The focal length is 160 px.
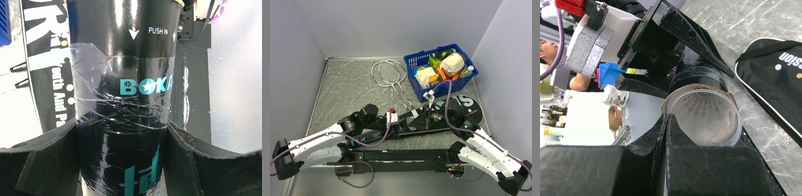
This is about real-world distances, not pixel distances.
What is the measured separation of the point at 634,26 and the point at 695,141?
13.4 cm

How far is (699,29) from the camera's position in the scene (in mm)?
210

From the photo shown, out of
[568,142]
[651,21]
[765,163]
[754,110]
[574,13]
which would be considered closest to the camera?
[574,13]

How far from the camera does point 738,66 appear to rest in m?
0.362

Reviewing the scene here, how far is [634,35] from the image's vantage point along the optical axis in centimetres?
17.1

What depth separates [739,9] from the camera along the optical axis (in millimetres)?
424

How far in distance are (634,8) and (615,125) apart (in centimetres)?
260.7

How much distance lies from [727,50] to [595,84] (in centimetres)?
127.5

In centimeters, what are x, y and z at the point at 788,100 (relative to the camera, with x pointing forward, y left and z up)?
(26.4, -19.0, -0.5)

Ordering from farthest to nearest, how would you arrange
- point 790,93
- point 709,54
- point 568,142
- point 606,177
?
point 568,142
point 790,93
point 709,54
point 606,177

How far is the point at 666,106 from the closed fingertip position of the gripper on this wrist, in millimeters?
10

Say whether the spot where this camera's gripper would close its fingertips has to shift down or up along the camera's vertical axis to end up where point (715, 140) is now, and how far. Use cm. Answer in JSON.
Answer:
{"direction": "down", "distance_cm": 2.3}

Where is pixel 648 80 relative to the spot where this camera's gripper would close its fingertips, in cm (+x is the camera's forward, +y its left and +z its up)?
(6.4, 2.8, 4.1)

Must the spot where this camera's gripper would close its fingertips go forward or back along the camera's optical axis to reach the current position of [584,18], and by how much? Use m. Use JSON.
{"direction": "back", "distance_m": 0.024}

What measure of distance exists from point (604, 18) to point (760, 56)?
0.300 m

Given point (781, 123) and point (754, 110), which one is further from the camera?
point (754, 110)

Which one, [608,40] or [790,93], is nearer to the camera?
[608,40]

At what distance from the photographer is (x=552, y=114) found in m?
2.305

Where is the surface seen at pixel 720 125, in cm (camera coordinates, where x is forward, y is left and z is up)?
(15.4, -4.5, -2.7)

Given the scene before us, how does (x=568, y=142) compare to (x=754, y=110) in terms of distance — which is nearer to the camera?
(x=754, y=110)

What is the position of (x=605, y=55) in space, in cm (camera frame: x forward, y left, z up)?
(17.6, 7.6, 4.6)

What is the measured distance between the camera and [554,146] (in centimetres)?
3.4

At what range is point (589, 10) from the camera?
124mm

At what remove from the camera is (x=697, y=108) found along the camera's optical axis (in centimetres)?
16.2

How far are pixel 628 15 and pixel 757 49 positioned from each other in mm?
278

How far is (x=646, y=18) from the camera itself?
0.522 ft

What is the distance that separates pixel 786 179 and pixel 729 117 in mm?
224
